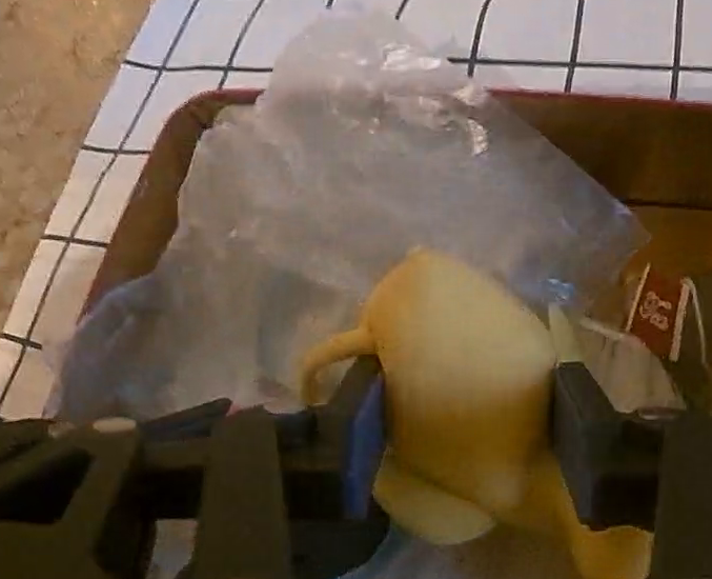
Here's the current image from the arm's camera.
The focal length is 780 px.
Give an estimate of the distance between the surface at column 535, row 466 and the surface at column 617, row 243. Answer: Approximately 82 mm.
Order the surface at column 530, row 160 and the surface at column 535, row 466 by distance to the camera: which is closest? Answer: The surface at column 535, row 466.
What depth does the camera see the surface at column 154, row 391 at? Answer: Approximately 214 mm.
